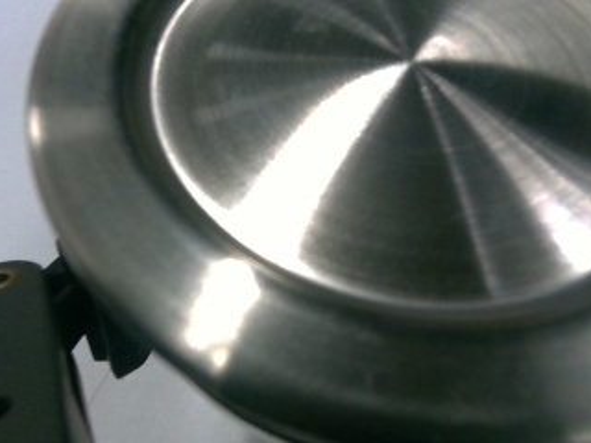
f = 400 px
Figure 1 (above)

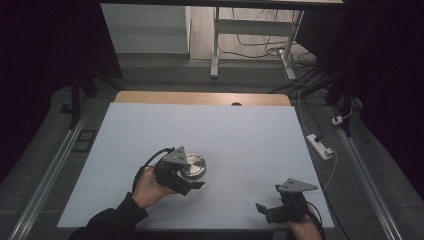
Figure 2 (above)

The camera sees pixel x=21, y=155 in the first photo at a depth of 231 millimeters.
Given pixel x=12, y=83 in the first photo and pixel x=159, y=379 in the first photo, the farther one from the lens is pixel x=12, y=83 in the first photo.
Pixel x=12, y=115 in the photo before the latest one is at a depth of 245 millimeters.
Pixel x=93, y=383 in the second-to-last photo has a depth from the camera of 173 millimeters.
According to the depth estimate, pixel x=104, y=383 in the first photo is 173 millimeters from the camera.
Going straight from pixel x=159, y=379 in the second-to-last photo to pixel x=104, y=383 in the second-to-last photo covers 22 millimeters.
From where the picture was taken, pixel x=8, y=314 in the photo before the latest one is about 64 millimeters away.
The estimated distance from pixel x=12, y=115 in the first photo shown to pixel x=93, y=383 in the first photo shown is 169 millimeters.
